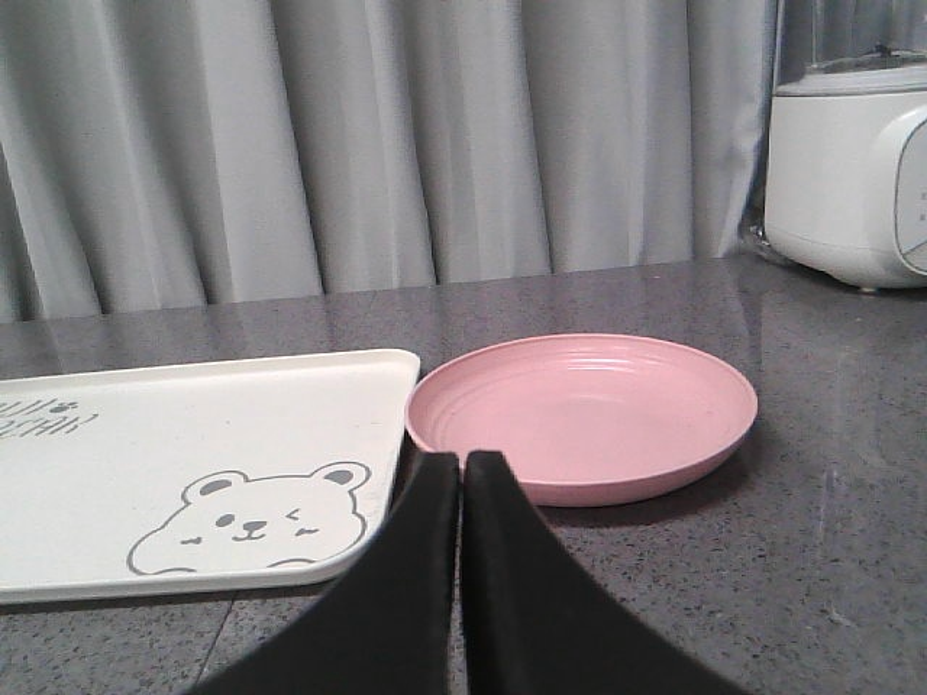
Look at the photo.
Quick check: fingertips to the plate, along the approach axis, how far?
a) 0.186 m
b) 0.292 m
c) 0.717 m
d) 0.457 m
b
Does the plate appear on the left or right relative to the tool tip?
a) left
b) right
b
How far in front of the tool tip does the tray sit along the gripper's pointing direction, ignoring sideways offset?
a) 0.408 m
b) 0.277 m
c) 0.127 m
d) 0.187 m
b
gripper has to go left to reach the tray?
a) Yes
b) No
a
